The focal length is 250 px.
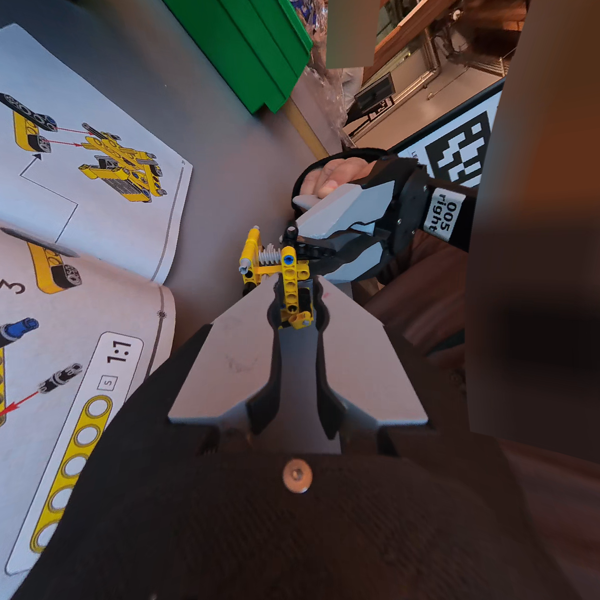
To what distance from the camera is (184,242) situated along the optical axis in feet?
0.540

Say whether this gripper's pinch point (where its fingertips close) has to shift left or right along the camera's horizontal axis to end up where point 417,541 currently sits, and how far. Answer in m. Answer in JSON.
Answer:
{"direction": "right", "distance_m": 0.020}

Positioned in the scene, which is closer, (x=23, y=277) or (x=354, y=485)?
(x=354, y=485)

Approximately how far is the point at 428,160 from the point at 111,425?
90.2 centimetres

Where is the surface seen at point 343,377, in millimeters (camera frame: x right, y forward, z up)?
(13, 75, -23)

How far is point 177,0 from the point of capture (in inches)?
10.92

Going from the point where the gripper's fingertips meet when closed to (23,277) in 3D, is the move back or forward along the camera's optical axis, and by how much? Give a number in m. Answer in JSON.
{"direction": "back", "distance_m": 0.075}

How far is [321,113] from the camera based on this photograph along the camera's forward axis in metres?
0.701

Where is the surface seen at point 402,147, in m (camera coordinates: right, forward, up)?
(0.294, 0.724, 0.439)

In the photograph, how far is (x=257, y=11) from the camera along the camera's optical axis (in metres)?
0.276

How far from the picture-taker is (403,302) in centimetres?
36.8

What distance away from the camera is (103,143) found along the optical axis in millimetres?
144

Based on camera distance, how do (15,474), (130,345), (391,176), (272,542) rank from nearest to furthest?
(272,542), (15,474), (130,345), (391,176)

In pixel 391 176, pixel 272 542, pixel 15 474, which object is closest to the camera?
pixel 272 542

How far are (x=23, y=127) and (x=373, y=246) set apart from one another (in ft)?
0.673

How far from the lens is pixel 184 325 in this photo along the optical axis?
14.1cm

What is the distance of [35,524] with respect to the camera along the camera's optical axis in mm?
68

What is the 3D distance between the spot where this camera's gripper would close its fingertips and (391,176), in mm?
100

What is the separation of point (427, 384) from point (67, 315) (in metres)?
0.114

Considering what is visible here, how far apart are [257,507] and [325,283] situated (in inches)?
3.53

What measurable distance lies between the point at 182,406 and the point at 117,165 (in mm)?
150

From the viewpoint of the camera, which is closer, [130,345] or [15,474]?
[15,474]

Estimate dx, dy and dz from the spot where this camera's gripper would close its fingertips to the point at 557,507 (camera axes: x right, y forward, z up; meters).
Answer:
(0.184, 0.027, -0.163)

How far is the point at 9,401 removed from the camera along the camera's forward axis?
6.9 centimetres

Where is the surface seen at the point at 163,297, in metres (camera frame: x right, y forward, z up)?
(-0.062, 0.116, 0.001)

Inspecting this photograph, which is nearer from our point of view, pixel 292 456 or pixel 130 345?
pixel 292 456

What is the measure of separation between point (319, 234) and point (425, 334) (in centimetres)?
24.1
